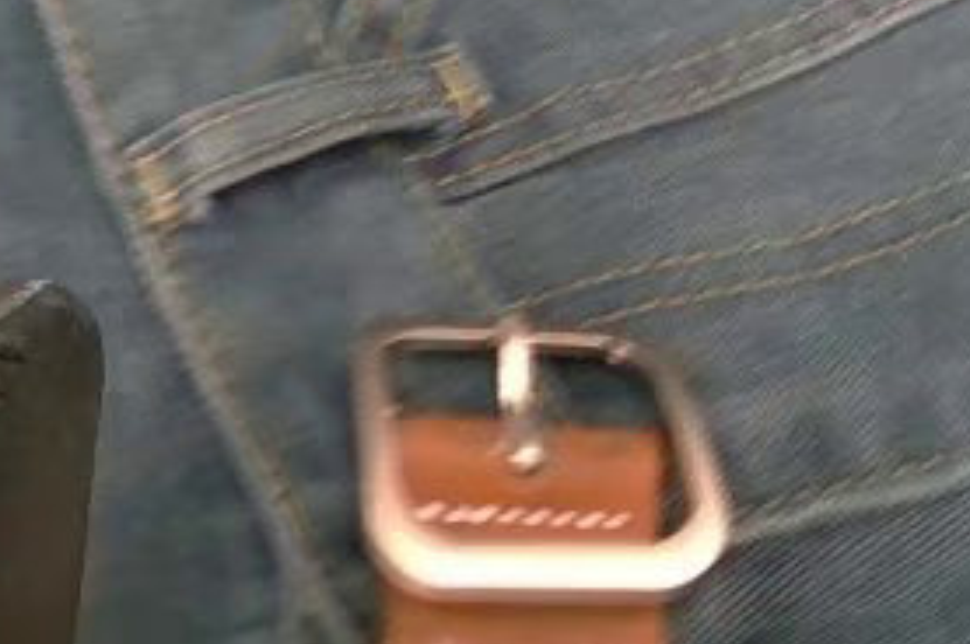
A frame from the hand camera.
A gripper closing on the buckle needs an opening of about 4.1 cm.
